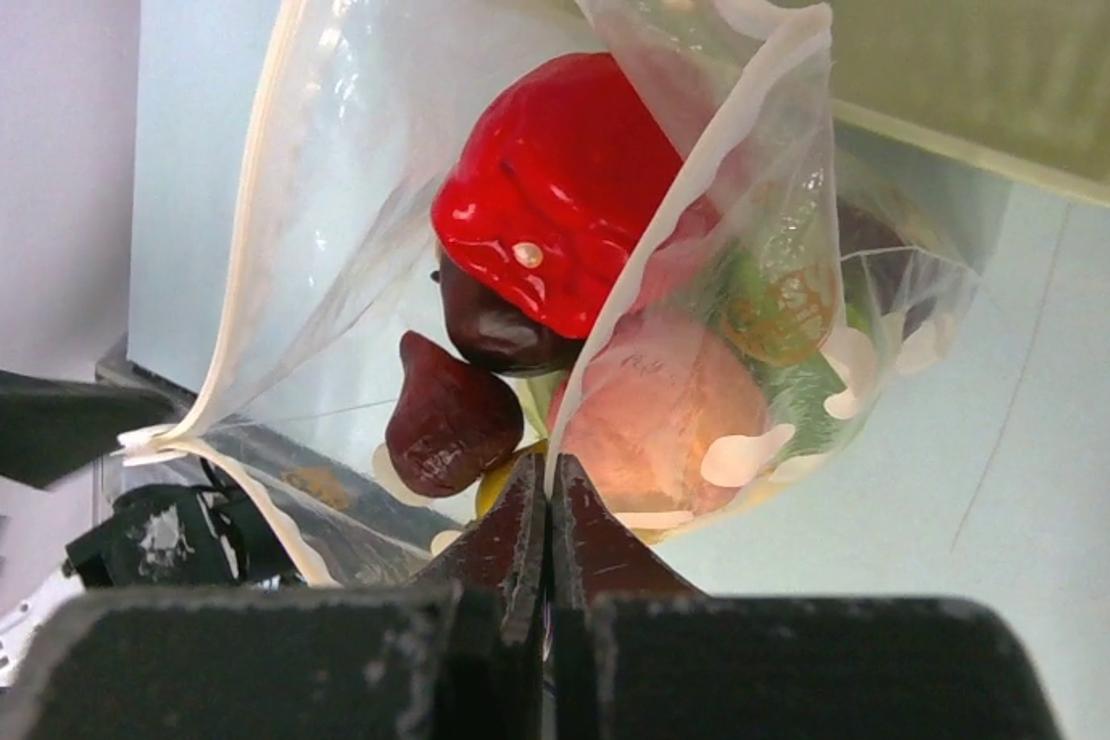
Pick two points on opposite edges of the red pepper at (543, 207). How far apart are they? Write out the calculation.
Physical span ≈ 6.2 cm
Edge pixels: (497, 292), (620, 69)
Apparent span = √((620 − 497)² + (292 − 69)²) = 255 px
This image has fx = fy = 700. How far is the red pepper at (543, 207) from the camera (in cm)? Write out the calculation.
Depth = focal length × physical span ÷ apparent span = 700 × 6.2 ÷ 255 = 17.0 cm
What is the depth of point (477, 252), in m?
0.175
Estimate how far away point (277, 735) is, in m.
0.031
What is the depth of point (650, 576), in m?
0.083
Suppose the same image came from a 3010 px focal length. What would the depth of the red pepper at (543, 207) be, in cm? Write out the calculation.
Depth = focal length × physical span ÷ apparent span = 3010 × 6.2 ÷ 255 = 73.2 cm
